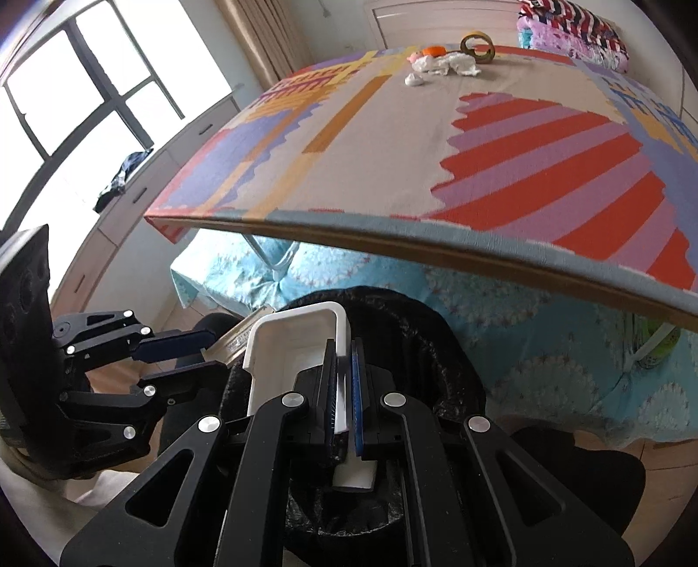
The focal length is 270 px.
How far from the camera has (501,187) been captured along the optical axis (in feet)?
0.398

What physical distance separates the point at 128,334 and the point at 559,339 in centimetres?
46.0

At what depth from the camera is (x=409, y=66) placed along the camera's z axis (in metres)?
0.276

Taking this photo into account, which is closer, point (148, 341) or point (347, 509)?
point (148, 341)

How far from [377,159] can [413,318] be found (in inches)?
4.95

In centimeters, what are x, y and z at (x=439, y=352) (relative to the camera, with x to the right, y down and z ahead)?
(6.9, 5.2, 19.2)

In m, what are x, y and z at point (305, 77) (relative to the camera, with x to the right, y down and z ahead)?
(-0.086, -0.409, 0.406)

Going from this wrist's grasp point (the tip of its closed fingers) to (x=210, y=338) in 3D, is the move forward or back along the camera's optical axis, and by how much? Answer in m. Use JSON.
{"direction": "forward", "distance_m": 0.027}

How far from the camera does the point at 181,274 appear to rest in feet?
2.265

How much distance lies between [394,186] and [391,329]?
0.422 feet

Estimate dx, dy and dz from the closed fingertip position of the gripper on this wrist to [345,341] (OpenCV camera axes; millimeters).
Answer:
(-3, -12, -16)

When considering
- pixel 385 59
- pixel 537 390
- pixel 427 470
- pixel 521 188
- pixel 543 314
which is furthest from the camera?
pixel 385 59

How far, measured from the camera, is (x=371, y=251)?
143mm

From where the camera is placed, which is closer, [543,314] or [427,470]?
[427,470]

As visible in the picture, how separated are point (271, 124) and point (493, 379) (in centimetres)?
44.1

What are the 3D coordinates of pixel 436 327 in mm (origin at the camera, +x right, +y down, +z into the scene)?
(72, 35, 212)

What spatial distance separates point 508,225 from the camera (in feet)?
0.354

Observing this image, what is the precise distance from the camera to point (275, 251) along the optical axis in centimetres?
56.9

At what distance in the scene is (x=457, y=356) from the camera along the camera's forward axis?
7.72 inches

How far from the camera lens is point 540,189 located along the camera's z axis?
11.2cm

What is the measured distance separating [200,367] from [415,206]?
0.146 metres

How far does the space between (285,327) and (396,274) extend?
30.9cm

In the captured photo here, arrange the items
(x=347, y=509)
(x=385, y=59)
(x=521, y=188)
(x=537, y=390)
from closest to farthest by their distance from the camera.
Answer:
(x=521, y=188), (x=347, y=509), (x=537, y=390), (x=385, y=59)

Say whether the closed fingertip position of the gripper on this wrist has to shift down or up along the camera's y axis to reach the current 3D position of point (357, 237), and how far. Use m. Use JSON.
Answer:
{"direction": "up", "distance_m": 0.061}

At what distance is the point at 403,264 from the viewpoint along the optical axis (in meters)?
0.425

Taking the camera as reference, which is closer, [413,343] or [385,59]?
[413,343]

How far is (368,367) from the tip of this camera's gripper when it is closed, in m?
0.032
